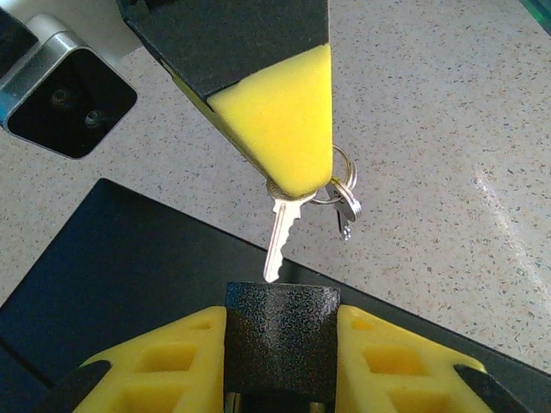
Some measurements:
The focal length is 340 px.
The dark padlock at (282, 314) appears at a camera distance of 85 mm.
The camera is separated from the box at (120, 275) by 123 mm.
In this image, the depth of the key at (278, 234) is roughly 97 mm.
Pixel (100, 279) appears at a camera distance of 124 mm.
Looking at pixel (492, 124) and pixel (335, 75), the camera sits closer to pixel (492, 124).
